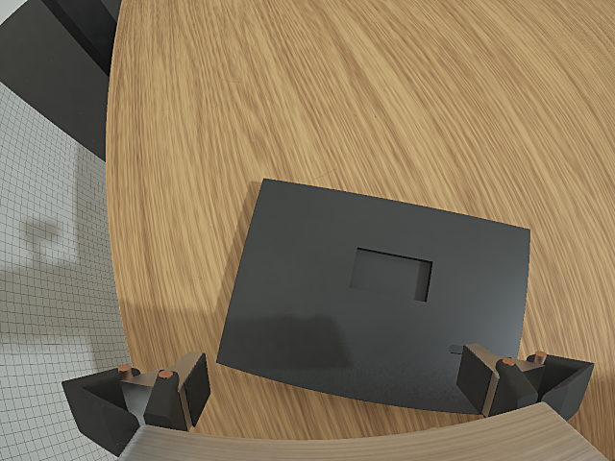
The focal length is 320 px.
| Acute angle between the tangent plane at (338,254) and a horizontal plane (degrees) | 0 |
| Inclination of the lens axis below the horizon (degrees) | 73 |
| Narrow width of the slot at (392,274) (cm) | 2.3 |
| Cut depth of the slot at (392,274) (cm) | 0.5 |
